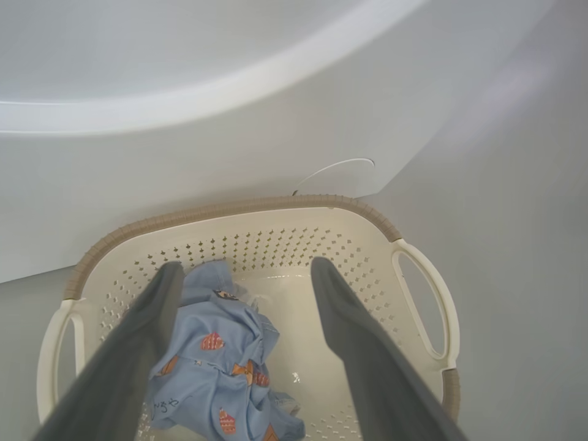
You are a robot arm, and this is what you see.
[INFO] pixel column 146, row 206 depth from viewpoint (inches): 10.6
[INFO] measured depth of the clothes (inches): 10.1
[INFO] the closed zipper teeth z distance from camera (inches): not in the image
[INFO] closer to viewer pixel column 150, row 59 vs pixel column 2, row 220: pixel column 150, row 59
